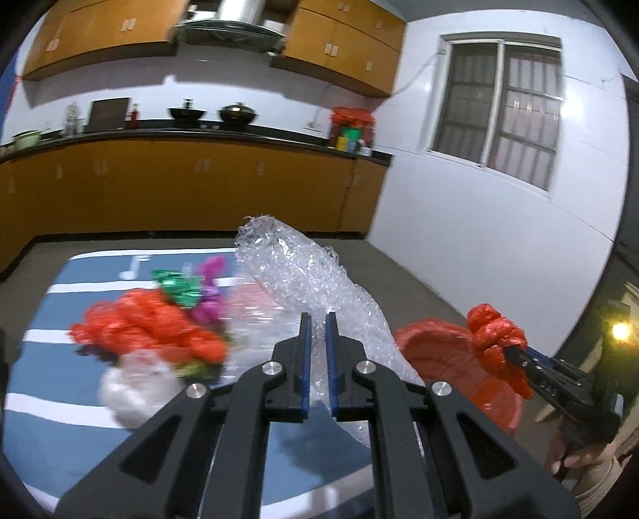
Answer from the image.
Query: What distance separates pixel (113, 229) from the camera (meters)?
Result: 1.28 m
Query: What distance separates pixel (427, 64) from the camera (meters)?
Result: 1.46 m
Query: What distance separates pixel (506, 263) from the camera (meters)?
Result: 1.18 m
